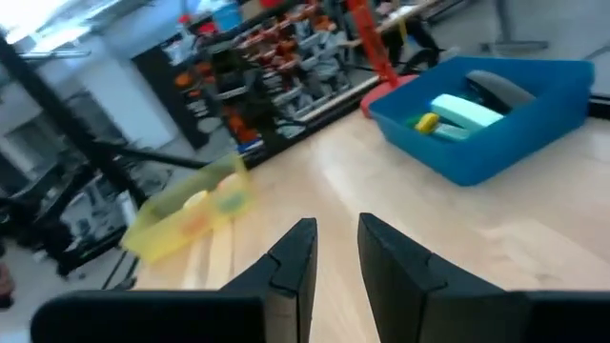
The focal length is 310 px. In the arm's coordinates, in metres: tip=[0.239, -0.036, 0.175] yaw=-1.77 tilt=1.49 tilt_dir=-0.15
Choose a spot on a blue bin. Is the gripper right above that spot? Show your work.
Blue bin: pixel (469, 160)
Where the gripper would land: below the picture
Error right in the picture ~ 0.114 m
Error up in the picture ~ 0.222 m
Picture right, in the arm's axes = (cos(yaw), sin(yaw)) = (cos(-1.77), sin(-1.77)) = (-0.198, -0.980)
Picture up, in the arm's axes = (-sin(yaw), cos(yaw)) = (0.980, -0.198)
Move = error right * picture right + error up * picture up = 0.114 * (-0.198, -0.980) + 0.222 * (0.980, -0.198) = (0.195, -0.156) m
New position = tip + move = (0.239, -0.036) + (0.195, -0.156) = (0.434, -0.192) m
Length of the move = sqrt(0.195**2 + (-0.156)**2) = 0.250 m
Lined up (within 0.02 m)? 0.250 >= 0.02, so no
